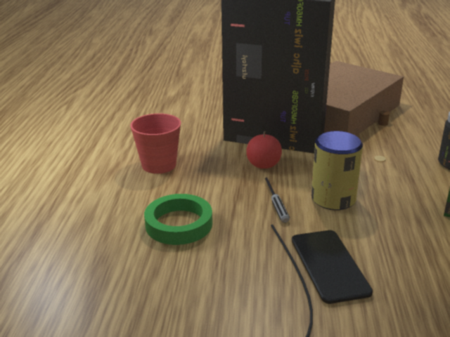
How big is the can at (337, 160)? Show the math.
Real size ≈ 12.5 cm
Edge pixels: (333, 209), (340, 131)
Apparent size = sqrt((340 - 333)^2 + (209 - 131)^2) = 78 px
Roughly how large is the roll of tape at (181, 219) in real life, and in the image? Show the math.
Real size ≈ 10.1 cm
Edge pixels: (145, 219), (211, 219)
Apparent size = 211 - 145 = 66 px
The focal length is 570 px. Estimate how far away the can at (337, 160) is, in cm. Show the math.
Depth = focal length * real size / apparent size = 570 * 12.5 / 78 = 91.3 cm
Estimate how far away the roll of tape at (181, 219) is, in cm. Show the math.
Depth = focal length * real size / apparent size = 570 * 10.1 / 66 = 87.2 cm
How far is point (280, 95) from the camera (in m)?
1.05
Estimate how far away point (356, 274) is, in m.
0.77
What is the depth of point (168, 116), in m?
1.04
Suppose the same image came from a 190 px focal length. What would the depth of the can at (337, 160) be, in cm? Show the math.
Depth = focal length * real size / apparent size = 190 * 12.5 / 78 = 30.4 cm
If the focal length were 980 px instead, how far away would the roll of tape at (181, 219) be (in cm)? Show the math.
Depth = focal length * real size / apparent size = 980 * 10.1 / 66 = 150.0 cm
